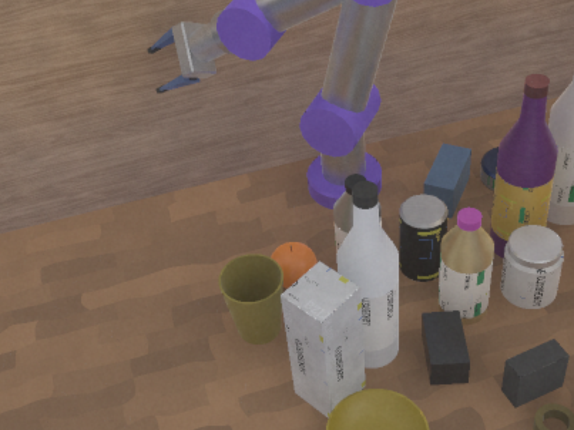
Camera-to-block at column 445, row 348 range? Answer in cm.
Roughly 116.9 cm
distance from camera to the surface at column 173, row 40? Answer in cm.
Roughly 144.7 cm
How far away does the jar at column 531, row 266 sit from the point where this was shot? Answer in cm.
Roughly 119.6 cm
